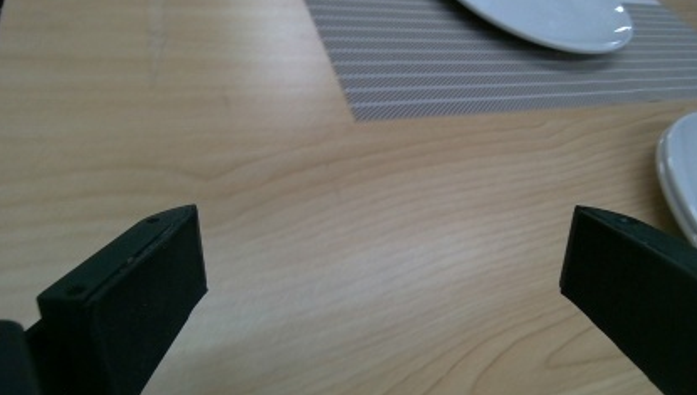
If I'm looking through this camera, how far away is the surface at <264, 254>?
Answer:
15 centimetres
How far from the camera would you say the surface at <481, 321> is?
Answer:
16 centimetres
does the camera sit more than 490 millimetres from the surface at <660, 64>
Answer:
no
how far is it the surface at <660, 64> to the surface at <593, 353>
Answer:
32 centimetres
